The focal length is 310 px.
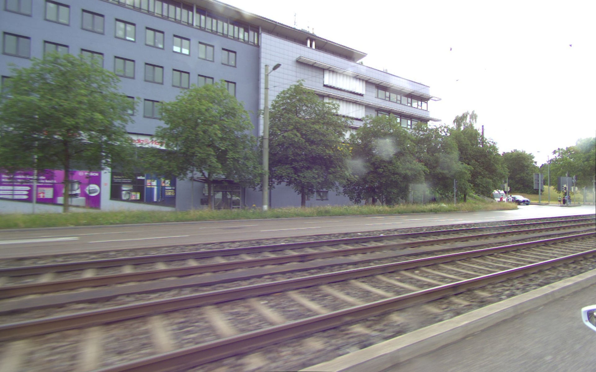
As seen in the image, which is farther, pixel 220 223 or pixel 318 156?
pixel 318 156

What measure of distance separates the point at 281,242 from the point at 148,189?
88.3ft

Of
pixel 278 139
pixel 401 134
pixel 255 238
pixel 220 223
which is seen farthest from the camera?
pixel 401 134

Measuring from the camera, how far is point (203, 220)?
58.9ft

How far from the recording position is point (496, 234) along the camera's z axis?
11.7 meters

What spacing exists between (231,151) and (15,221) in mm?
11418

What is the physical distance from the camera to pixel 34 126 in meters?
17.0

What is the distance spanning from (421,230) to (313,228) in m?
4.27

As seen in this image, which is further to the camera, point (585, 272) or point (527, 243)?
point (527, 243)

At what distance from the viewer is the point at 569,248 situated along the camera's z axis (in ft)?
29.6

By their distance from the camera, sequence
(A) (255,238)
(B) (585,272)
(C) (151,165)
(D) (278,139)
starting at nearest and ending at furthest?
(B) (585,272) < (A) (255,238) < (C) (151,165) < (D) (278,139)

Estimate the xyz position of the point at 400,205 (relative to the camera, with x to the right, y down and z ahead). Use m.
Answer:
(9.17, 1.54, 28.02)

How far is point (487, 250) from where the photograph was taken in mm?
8344

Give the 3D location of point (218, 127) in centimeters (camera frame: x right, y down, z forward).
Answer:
(-572, -405, 2126)

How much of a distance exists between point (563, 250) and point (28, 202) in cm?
3538

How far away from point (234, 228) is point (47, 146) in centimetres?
1263

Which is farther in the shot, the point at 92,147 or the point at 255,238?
the point at 92,147

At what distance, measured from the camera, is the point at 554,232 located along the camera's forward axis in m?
12.3

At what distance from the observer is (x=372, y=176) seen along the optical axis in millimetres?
29036

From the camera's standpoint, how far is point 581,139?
261 ft

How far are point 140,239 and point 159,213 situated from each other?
8872 mm

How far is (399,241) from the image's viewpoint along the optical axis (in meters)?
9.08

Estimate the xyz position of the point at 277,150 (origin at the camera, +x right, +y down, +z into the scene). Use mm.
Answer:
(-1874, -2976, 25173)
